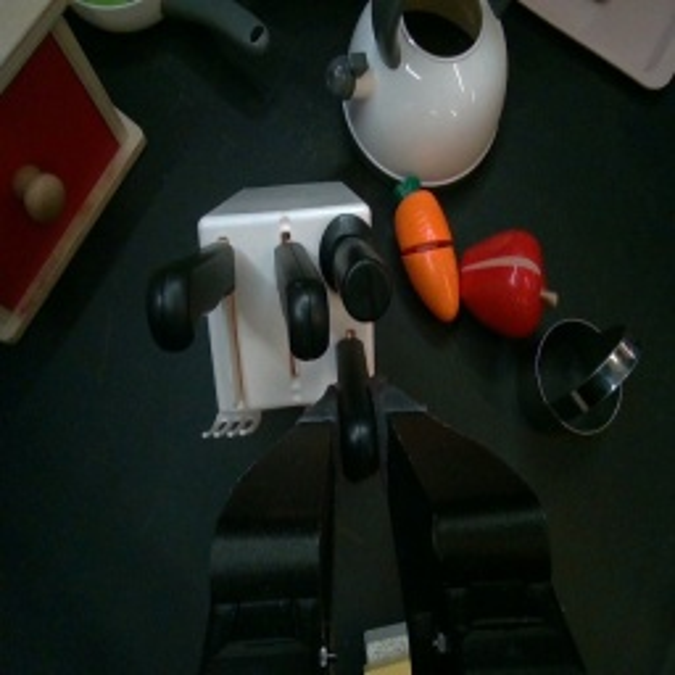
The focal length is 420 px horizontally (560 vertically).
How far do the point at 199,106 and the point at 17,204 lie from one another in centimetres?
13.6

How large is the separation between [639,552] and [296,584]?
0.294 m

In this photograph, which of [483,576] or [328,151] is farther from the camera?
[328,151]

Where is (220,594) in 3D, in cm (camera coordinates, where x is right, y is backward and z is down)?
(-2.0, -6.9, 3.2)

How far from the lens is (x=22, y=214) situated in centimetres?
25.0

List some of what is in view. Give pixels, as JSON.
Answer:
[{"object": "white-and-black block", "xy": [275, 296]}]

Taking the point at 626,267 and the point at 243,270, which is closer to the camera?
the point at 243,270

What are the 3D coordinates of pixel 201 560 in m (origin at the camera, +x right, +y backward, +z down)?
(-0.088, -0.263, 0.106)

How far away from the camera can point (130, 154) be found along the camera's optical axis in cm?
29.9

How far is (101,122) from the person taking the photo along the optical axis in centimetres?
27.4

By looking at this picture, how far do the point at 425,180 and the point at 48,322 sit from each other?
279mm

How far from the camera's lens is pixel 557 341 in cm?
27.7

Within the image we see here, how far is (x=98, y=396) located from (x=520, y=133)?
34.5 centimetres

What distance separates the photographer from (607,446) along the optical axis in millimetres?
280

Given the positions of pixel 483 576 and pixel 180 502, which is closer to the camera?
pixel 483 576

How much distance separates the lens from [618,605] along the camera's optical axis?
0.262 metres

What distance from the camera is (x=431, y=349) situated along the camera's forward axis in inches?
11.42

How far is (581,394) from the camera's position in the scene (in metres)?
0.237
